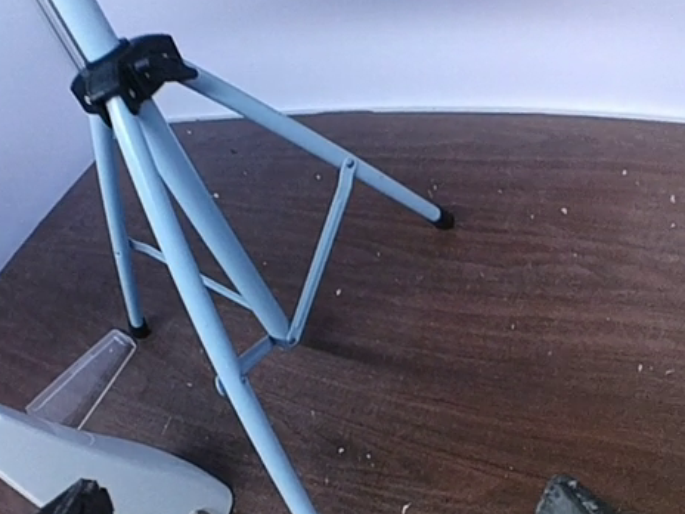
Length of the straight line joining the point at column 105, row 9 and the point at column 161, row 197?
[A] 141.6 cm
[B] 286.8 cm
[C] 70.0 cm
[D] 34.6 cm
[C]
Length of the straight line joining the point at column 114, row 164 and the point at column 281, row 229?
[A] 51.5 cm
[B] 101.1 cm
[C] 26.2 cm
[C]
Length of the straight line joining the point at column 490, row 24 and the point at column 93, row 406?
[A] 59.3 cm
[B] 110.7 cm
[A]
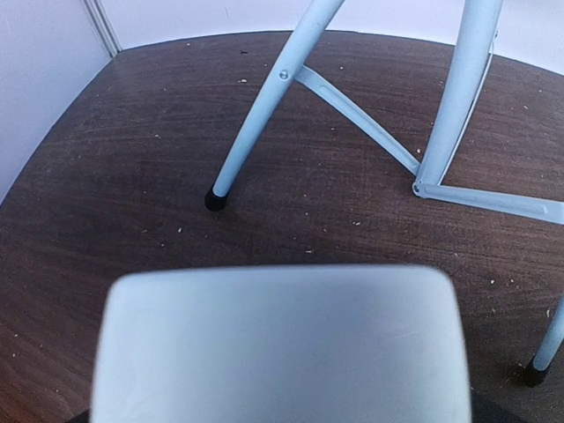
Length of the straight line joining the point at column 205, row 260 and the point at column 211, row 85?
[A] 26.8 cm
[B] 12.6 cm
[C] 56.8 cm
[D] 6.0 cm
[A]
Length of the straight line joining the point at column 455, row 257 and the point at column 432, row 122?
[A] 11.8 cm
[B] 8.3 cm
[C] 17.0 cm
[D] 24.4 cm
[C]
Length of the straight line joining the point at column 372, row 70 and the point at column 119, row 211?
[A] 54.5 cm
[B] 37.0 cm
[B]
